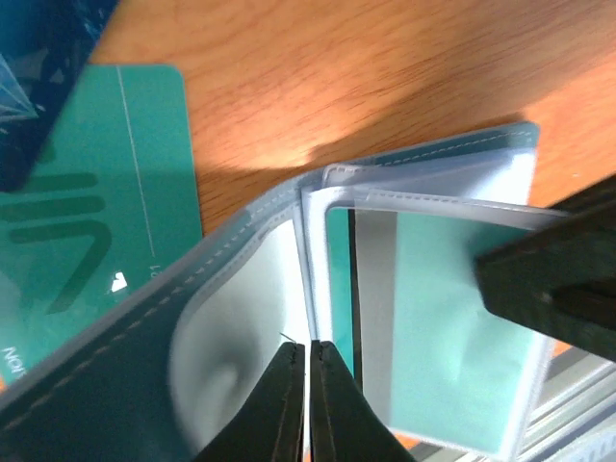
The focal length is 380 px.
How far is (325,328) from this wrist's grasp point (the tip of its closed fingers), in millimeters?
19

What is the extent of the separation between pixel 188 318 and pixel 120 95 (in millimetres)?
48

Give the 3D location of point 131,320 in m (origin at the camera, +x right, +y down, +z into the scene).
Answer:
(-0.033, 0.017, 0.071)

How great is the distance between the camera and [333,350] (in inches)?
3.36

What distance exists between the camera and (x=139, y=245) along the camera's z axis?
0.303 feet

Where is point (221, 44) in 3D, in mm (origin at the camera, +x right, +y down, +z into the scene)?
(-18, -39, 80)

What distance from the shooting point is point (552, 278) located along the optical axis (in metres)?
0.073

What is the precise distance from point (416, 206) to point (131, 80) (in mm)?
67

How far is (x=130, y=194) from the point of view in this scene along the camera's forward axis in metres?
0.086

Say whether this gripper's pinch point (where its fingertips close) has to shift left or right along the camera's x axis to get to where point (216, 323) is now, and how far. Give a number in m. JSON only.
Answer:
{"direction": "left", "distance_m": 0.021}

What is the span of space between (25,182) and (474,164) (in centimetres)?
11.0

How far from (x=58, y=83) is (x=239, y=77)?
0.116 ft

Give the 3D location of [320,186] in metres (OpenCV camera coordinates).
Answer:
(0.004, -0.011, 0.096)

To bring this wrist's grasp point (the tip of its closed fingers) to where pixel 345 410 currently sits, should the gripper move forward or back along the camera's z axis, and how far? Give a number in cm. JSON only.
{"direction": "back", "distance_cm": 3.3}

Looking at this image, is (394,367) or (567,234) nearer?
(567,234)

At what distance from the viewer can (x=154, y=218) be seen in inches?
3.57

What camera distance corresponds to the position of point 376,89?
97mm

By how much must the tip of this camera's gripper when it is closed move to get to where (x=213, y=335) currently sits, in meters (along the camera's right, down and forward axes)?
(-0.021, -0.010, -0.010)

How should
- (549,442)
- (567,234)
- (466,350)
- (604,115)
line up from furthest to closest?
(549,442) → (604,115) → (466,350) → (567,234)

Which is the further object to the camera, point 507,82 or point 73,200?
point 507,82

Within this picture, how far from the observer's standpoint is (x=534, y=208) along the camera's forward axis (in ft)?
0.265

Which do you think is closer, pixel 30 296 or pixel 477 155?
pixel 30 296

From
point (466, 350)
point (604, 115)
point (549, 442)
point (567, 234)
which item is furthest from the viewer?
point (549, 442)

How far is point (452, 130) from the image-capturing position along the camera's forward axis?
0.111m

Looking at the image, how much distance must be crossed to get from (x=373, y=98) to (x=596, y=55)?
8.0 cm

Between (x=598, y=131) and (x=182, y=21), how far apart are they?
0.143 m

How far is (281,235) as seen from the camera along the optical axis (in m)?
0.098
